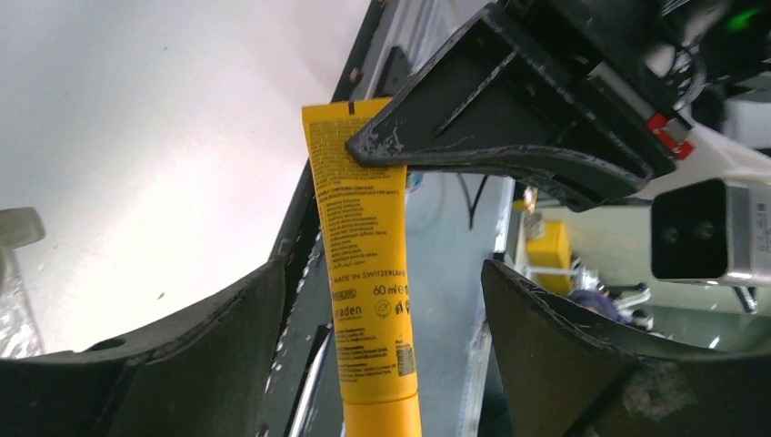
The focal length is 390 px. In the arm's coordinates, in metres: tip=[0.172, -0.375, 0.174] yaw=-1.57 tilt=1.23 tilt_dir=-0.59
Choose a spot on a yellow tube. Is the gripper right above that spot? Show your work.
Yellow tube: pixel (360, 193)
Where the gripper would land: (374, 266)
Offset right in the image ~ 0.005 m (measured in the arm's xy plane; from this camera angle, the point appears left of the landing spot)
Offset up in the image ~ 0.029 m
Image right, in the arm's axes = (cos(yaw), sin(yaw)) = (cos(-1.57), sin(-1.57)) = (0.001, -1.000)
Image up, in the arm's axes = (-sin(yaw), cos(yaw)) = (1.000, 0.001)
Move = offset right * image right + offset up * image up = 0.005 * (0.001, -1.000) + 0.029 * (1.000, 0.001) = (0.029, -0.005) m
Target = tip + move = (0.172, -0.375) + (0.029, -0.005) = (0.201, -0.380) m
Length of the move = sqrt(0.029**2 + (-0.005)**2) = 0.029 m
Lined up (within 0.02 m)? 0.029 >= 0.02, so no
